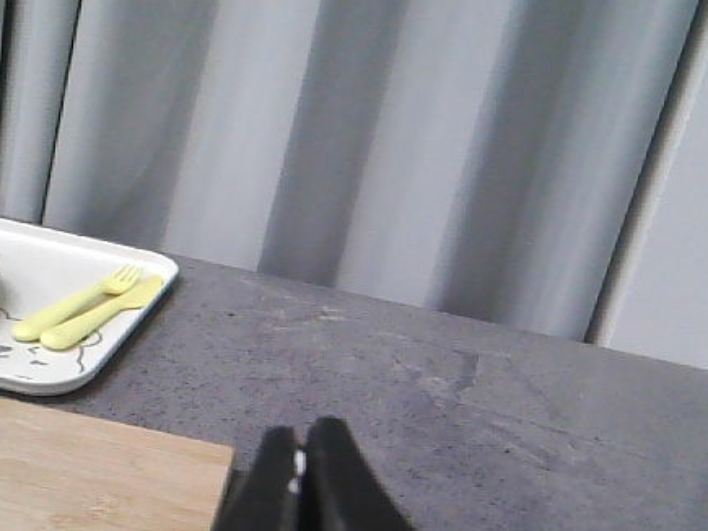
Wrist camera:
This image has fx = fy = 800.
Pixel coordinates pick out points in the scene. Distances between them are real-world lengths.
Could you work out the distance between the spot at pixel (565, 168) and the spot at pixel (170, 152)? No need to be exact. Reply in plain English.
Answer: Around 39 centimetres.
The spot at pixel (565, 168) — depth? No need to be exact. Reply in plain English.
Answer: The camera is 77 centimetres from the spot at pixel (565, 168).
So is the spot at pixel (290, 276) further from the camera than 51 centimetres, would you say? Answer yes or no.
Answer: yes
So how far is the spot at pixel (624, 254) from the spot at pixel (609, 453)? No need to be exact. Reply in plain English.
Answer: Around 24 centimetres, point to point.
